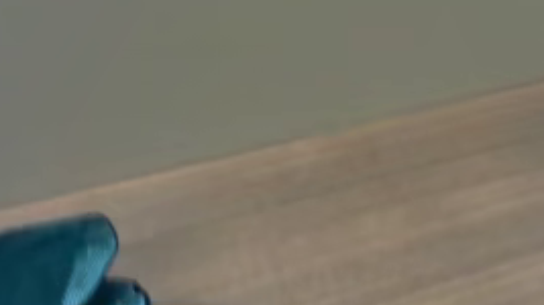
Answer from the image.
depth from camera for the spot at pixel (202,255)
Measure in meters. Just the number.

0.554

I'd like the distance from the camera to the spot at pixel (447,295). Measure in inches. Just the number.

18.2

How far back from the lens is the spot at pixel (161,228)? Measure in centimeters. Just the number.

59.5

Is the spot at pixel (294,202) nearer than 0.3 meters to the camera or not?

nope

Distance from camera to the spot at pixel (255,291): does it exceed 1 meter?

nope

